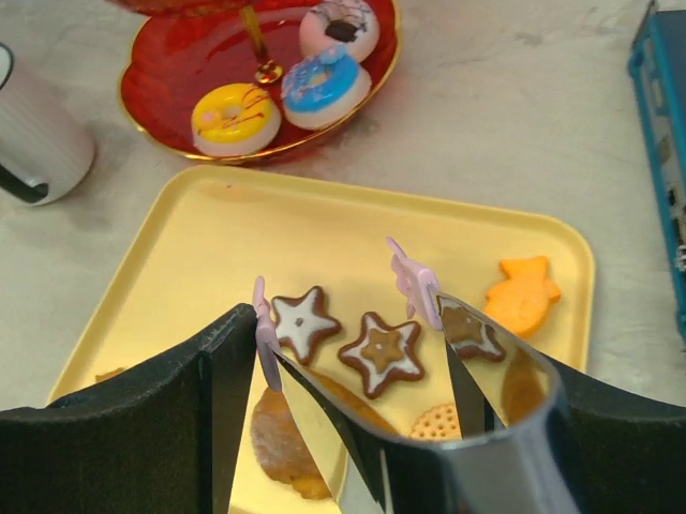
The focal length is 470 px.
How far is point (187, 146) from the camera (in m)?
0.36
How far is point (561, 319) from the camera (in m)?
0.27
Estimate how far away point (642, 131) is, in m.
0.33
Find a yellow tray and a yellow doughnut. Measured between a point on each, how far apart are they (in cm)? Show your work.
Yellow tray: pixel (241, 224), depth: about 34.1 cm
Yellow doughnut: pixel (235, 112), depth: about 34.9 cm
Offset across the image: about 8.5 cm
Depth offset = 34.9 - 34.1 = 0.8 cm
Distance = sqrt(offset across the image^2 + depth offset^2) = sqrt(8.5^2 + 0.8^2) = 8.5 cm
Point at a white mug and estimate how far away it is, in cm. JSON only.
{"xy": [11, 120], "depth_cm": 31.8}
